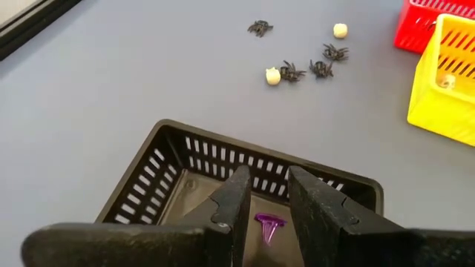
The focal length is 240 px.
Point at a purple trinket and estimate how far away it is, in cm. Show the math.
Pixel: (269, 224)
Edge pixels: (255, 215), (275, 231)
Size in pixels = √((275 − 255)² + (231 − 215)²) = 26 px
True size ≈ 1.8 cm
Depth = focal length × true size ÷ size in pixels = 240 × 1.8 ÷ 26 = 16.6 cm
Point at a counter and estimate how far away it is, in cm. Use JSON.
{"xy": [111, 73], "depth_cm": 26.6}
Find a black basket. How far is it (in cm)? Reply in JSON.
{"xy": [148, 170], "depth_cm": 16.3}
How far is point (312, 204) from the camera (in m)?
0.074
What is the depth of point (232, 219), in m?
0.061
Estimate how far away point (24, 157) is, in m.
0.213
